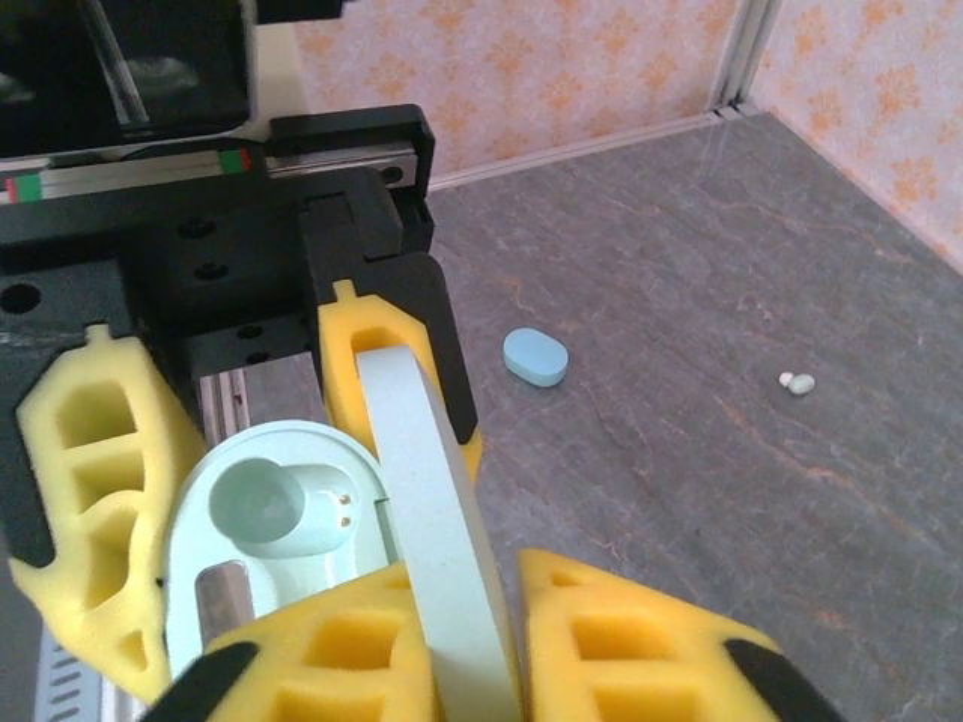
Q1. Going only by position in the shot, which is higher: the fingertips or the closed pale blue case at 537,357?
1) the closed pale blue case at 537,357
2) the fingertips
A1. 1) the closed pale blue case at 537,357

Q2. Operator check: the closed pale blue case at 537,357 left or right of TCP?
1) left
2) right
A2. 2) right

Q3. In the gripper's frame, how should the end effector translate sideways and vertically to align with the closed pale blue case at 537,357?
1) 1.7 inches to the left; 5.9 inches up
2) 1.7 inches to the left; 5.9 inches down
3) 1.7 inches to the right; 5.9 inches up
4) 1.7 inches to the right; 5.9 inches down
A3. 4) 1.7 inches to the right; 5.9 inches down

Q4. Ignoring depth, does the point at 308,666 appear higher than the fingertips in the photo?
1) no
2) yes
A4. 1) no

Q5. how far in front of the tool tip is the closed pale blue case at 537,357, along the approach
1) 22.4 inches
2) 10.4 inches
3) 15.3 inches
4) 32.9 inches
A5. 3) 15.3 inches

